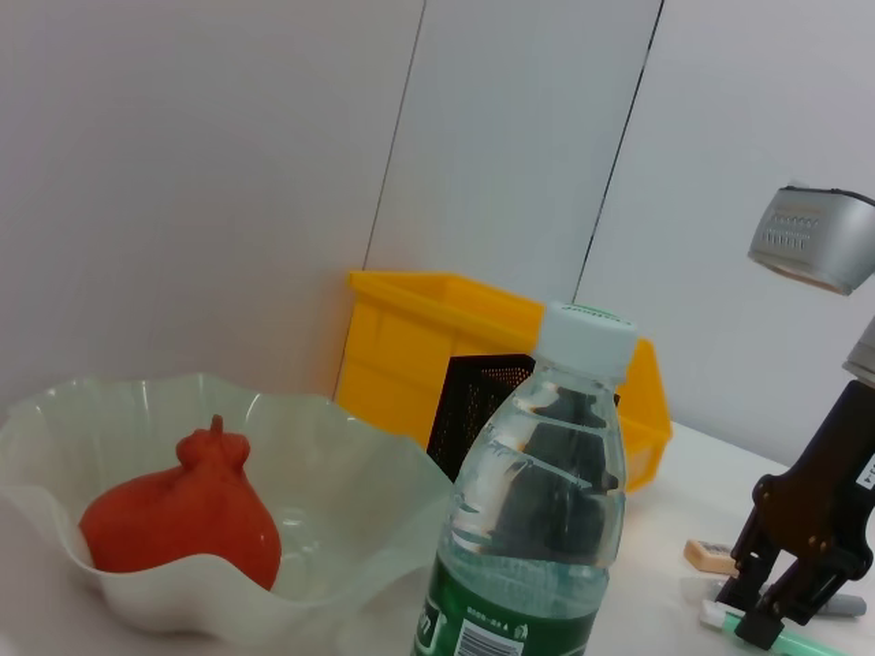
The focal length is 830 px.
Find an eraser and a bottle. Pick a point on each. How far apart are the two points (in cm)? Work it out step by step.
Eraser: at (708, 556), depth ~ 53.7 cm
Bottle: at (529, 539), depth ~ 26.6 cm
Difference across the image ~ 16.6 cm
Depth difference = 53.7 - 26.6 = 27.1 cm
Distance = sqrt(difference across the image**2 + depth difference**2) = sqrt(16.6**2 + 27.1**2) = 31.8 cm
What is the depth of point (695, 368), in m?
0.916
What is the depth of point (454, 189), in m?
0.701
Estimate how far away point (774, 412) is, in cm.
87.7
